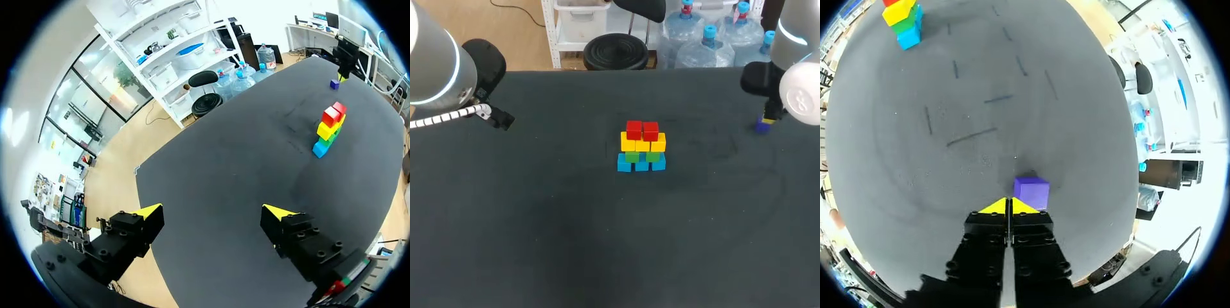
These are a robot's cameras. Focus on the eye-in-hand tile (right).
Prompt: Camera distance of the purple cube at x=1031, y=192?
Response: I'd estimate 133 mm.

Prompt: The point at x=1118, y=122 vs the point at x=1058, y=61: how much deeper into the scene is the first?
Response: 35 mm farther.

Prompt: Along the viewing direction, how far away is the point at x=1107, y=227?
Response: The camera is 216 mm from the point at x=1107, y=227.

Prompt: Give me the range from the camera to the point at x=1014, y=66.
Response: Estimated at 155 mm.

Prompt: What is the distance between the point at x=1019, y=124 and the purple cube at x=1031, y=192, measured point to point?
Response: Somewhere around 77 mm.

Prompt: Say which is nearer to the lens: the point at x=1019, y=124 or the point at x=1106, y=84.
Response: The point at x=1019, y=124 is the nearer one.

Prompt: Along the viewing direction, how far away is the point at x=1002, y=196?
Response: It's roughly 158 mm from the lens.

